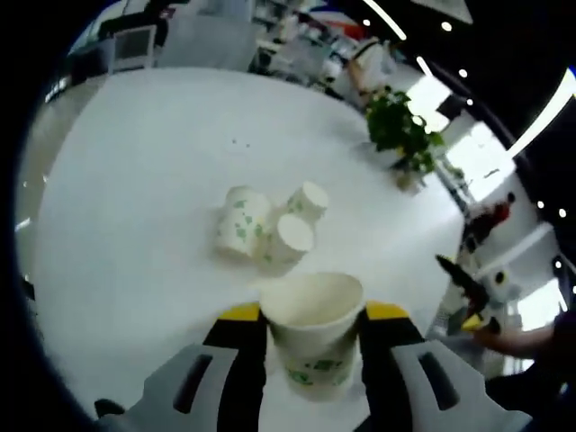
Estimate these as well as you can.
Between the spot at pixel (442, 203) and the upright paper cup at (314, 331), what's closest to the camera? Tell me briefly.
The upright paper cup at (314, 331).
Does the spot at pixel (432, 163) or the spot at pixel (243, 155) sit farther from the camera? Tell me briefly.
The spot at pixel (432, 163) is more distant.
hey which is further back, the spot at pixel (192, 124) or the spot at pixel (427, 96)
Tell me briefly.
The more distant is the spot at pixel (427, 96).
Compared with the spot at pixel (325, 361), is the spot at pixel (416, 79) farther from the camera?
Yes
